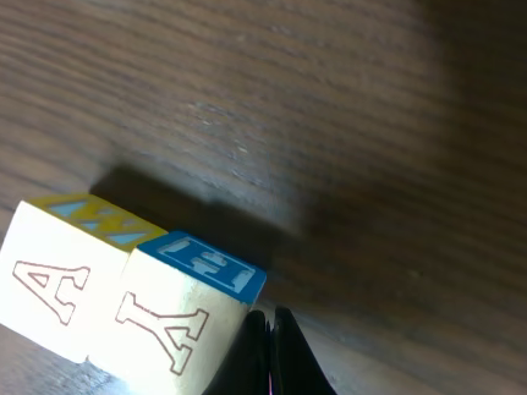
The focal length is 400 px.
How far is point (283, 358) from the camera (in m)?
0.073
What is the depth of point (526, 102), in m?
0.105
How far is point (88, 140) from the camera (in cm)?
12.1
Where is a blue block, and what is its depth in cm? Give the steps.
Pixel: (230, 274)
Opposite edges: (157, 238), (259, 289)
Size in pixels = sqrt((259 - 157)**2 + (289 - 238)**2) = 114 px
Actual size ~ 2.9 cm
Depth = focal length * actual size / size in pixels = 400 * 2.9 / 114 = 10.2 cm
